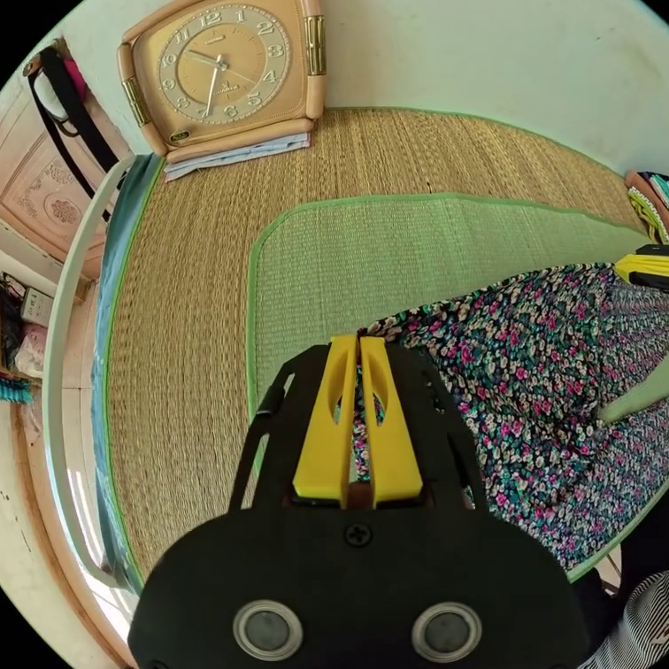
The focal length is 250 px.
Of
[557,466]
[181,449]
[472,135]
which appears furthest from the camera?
[472,135]

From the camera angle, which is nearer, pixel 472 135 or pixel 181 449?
pixel 181 449

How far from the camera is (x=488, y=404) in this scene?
0.278 meters

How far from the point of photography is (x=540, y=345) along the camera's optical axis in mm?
287

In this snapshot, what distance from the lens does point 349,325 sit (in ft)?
1.083

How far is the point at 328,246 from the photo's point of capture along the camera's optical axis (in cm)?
36.4

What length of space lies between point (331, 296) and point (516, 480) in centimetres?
35.9

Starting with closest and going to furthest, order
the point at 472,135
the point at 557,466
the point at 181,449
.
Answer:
the point at 557,466 → the point at 181,449 → the point at 472,135

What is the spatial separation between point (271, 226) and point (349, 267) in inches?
5.88

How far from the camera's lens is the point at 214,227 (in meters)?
0.394

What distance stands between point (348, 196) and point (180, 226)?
31.7 centimetres

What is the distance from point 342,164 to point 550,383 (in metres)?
0.515

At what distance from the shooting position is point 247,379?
1.055ft

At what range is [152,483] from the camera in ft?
0.964

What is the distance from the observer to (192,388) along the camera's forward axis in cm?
32.8

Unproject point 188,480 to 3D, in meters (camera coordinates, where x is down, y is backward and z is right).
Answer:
(0.206, -0.294, -0.217)

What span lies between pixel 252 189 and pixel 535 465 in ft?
2.069

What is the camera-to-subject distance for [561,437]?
23.8 centimetres

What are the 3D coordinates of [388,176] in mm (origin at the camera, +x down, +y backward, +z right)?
(-287, -397, 90)

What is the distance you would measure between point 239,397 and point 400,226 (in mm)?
345

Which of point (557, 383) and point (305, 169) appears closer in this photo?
point (557, 383)

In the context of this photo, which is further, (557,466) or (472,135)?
(472,135)

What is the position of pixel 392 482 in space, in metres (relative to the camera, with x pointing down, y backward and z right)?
(0.041, -0.061, 0.015)
